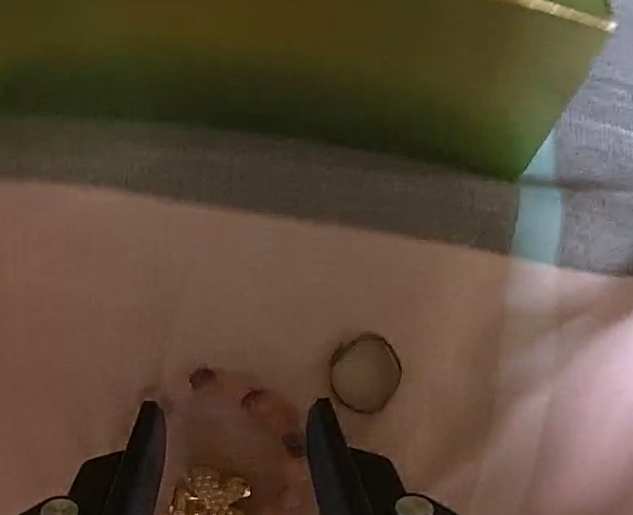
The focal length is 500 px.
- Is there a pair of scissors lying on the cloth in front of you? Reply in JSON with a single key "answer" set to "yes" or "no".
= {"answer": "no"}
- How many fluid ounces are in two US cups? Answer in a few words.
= 16 fluid ounces
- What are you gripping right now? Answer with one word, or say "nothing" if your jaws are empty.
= Nothing
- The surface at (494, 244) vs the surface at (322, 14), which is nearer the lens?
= surface at (322, 14)
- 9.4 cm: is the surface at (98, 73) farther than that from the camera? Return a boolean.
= True
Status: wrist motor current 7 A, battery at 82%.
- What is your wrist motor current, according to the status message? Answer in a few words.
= 7 A
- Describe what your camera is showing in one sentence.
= A thin ring, a shiny gold beaded item and some small dark spots are on a pale pinkish cloth, with a large green box-like object and grey fabric with a light blue stripe behind them.
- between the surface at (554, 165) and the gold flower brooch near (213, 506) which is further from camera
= surface at (554, 165)
